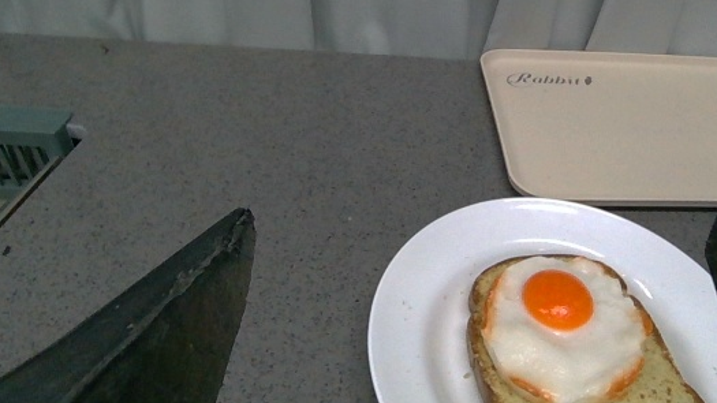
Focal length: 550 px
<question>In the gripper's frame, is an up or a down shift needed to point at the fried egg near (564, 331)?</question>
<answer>Go down.</answer>
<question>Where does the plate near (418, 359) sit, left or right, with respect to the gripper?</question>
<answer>That's left.</answer>
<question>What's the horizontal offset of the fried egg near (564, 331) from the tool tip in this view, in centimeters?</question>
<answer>About 6.6 cm to the right.</answer>
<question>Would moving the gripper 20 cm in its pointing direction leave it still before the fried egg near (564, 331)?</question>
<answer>no</answer>
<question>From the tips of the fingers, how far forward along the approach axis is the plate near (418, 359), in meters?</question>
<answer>Looks like 0.118 m.</answer>
